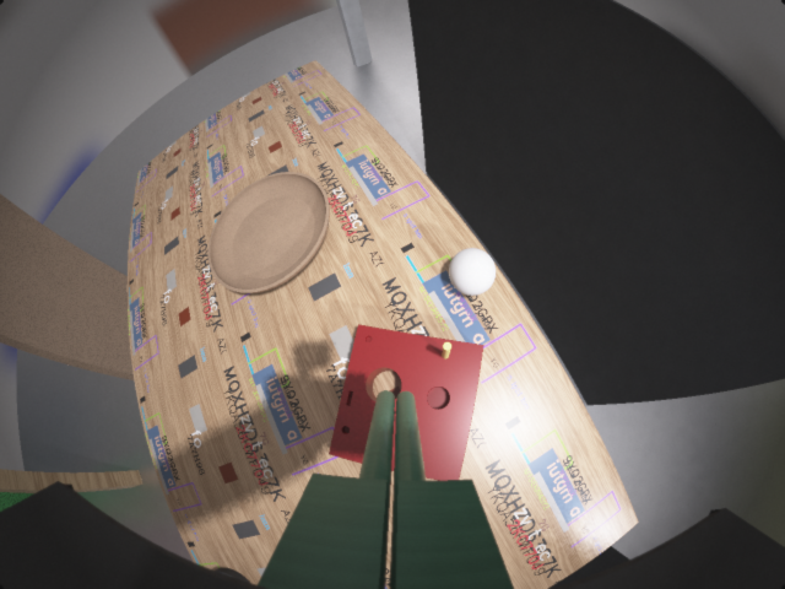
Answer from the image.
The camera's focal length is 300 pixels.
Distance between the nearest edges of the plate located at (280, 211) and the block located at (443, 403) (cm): 11.7
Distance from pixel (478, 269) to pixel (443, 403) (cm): 15.2
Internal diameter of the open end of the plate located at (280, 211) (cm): 20.8
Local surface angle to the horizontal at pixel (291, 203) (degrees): 1
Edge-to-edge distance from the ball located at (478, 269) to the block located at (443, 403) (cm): 5.9
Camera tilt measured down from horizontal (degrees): 68
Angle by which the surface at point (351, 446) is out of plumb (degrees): 90
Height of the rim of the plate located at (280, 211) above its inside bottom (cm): 2.7
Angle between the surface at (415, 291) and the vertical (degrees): 90
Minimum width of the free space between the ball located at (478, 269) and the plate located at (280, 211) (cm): 17.4
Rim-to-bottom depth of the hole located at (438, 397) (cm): 1.5
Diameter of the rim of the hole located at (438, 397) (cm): 2.5
